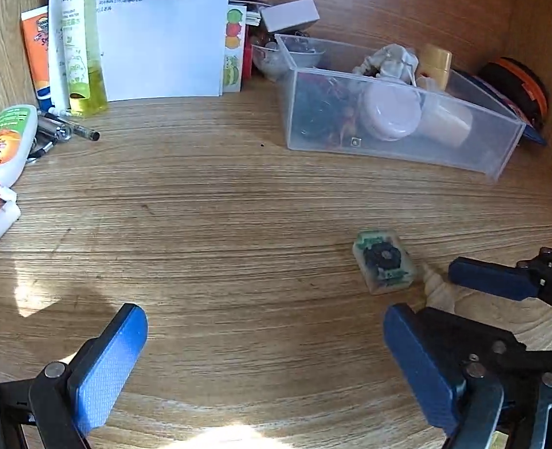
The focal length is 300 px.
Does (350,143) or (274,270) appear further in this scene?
(350,143)

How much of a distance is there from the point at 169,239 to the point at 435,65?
325 millimetres

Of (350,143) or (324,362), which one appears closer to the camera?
(324,362)

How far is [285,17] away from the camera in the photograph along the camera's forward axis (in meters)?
0.312

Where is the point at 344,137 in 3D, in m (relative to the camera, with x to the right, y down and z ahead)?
(0.057, -0.073, 0.240)

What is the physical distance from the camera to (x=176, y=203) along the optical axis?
7.30 inches

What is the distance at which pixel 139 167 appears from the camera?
0.209m

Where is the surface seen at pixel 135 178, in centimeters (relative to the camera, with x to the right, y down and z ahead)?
(-10.1, -3.3, 19.9)

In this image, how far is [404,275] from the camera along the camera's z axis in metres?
0.151

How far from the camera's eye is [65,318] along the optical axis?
0.383ft

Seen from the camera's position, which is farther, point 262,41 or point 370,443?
point 262,41

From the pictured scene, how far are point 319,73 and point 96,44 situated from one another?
236mm

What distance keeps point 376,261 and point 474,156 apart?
207 mm

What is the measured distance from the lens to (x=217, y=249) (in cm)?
16.3

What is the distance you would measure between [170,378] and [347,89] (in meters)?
0.215

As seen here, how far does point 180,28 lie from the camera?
0.260 m

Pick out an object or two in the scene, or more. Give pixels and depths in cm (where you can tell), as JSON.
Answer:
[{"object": "desk", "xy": [217, 220], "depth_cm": 17.9}, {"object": "clear bin", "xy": [397, 122]}]

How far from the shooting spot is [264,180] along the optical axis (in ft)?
0.697
